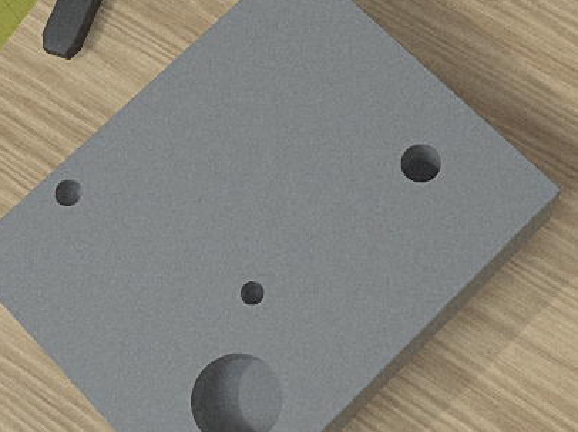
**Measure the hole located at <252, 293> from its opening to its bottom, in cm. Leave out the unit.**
0.9

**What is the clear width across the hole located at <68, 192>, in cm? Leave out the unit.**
1.1

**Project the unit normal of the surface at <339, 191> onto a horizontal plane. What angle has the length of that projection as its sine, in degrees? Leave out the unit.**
0

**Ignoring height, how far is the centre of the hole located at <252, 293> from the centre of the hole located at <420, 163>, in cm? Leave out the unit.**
7.8

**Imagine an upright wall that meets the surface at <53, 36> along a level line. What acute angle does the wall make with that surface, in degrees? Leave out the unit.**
83

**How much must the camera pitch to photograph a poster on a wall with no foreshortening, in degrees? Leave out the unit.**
74

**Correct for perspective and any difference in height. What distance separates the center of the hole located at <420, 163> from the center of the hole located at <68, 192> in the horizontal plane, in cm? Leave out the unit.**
13.3

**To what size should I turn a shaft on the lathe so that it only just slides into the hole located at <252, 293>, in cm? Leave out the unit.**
0.9

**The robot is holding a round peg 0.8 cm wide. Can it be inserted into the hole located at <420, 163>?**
Yes.

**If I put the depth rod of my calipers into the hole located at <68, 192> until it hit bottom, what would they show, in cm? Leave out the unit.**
0.8

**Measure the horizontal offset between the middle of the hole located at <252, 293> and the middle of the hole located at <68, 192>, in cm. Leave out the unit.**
8.1

